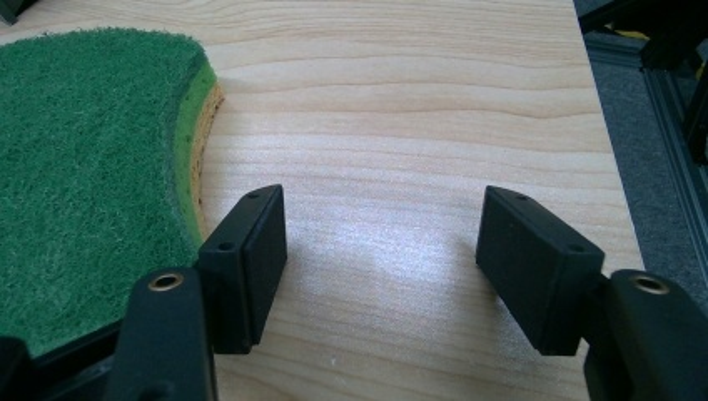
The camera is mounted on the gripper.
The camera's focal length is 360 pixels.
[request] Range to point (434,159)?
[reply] Approx. 12.6 cm.
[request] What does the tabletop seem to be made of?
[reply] Light wood or wood laminate
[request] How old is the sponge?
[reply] The photo doesn't show how old the sponge is.
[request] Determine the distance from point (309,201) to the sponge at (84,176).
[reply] Approx. 6.0 cm.
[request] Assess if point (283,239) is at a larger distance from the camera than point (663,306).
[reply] Yes.
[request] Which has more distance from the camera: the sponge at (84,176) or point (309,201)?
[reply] Point (309,201).
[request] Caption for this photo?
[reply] Open black gripper beside a green sponge
